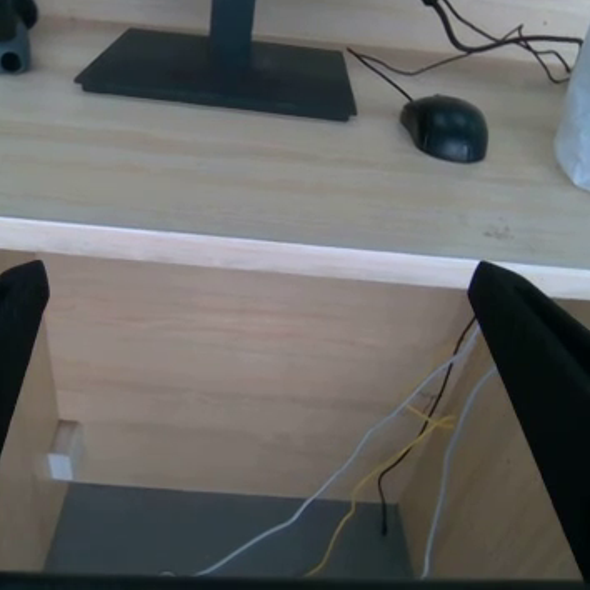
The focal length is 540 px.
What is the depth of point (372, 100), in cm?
46.5
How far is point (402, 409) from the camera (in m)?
0.952
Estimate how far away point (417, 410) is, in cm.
95.4
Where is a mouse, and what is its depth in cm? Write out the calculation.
Pixel: (447, 127)
Edges: (399, 119), (487, 136)
Span in pixels = sqrt((487 - 399)**2 + (136 - 119)**2) = 90 px
True span ~ 6.7 cm
Depth = focal length * true span / span in pixels = 540 * 6.7 / 90 = 40.2 cm
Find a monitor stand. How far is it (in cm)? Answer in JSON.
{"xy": [224, 74], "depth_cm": 45.8}
